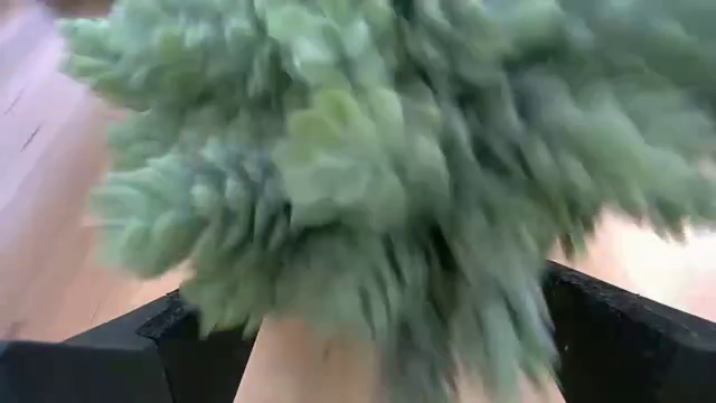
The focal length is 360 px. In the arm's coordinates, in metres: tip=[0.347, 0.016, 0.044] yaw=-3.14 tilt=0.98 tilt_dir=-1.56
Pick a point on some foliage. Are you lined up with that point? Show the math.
Foliage: at (369, 168)
Where the gripper would land if lowered vertically: (394, 268)
Gap right in the image ≈ -0.007 m
Gap up in the image ≈ -0.007 m, after correcting for the viewing angle (in raw pixels, the point is above the landing spot)
Image right, in the arm's axes = (cos(yaw), sin(yaw)) = (cos(-3.14), sin(-3.14)) = (-1.000, -0.002)
Image up, in the arm's axes = (-sin(yaw), cos(yaw)) = (0.002, -1.000)
Move = gap right × image right + gap up × image up = -0.007 × (-1.000, -0.002) + (-0.007) × (0.002, -1.000) = (0.007, 0.007) m
Target = tip + move = (0.347, 0.016) + (0.007, 0.007) = (0.354, 0.023) m
Distance to move = √(0.007² + 0.007²) = 0.010 m
Lined up (within 0.02 m)? 0.010 < 0.02, so yes
